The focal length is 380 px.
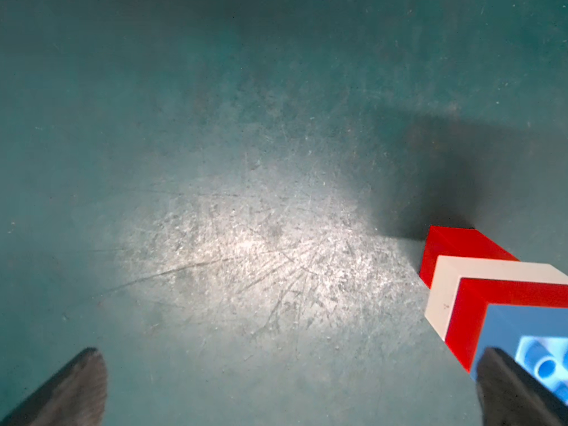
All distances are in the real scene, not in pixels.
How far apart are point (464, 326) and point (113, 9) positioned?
205mm

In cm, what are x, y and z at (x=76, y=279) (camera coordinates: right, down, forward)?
(-11.0, 3.2, 20.8)

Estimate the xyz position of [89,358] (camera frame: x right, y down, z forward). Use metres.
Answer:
(-0.046, 0.032, 0.095)

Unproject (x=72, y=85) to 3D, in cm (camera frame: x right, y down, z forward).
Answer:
(-10.0, -5.7, 17.5)

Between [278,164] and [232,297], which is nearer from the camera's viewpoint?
[278,164]

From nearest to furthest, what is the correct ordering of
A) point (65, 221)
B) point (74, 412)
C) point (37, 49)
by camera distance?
point (74, 412)
point (37, 49)
point (65, 221)

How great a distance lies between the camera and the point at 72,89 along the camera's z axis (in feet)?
0.58

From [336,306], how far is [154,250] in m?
0.11

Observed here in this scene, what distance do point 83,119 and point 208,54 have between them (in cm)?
6.7

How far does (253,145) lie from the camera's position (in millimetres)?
194

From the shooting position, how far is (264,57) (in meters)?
0.18

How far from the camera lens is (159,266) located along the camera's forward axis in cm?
21.1

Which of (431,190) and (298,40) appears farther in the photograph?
(431,190)

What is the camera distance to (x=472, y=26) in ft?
0.61

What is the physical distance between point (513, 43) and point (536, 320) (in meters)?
0.13

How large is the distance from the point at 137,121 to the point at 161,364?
0.13 metres

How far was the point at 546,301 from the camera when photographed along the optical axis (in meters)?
0.16

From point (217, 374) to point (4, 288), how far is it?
12.3cm

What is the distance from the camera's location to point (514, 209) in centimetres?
22.4

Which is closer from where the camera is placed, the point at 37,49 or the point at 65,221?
the point at 37,49

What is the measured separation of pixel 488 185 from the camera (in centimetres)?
21.7

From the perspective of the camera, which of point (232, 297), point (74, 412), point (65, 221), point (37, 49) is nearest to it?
point (74, 412)

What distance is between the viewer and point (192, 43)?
0.573 feet
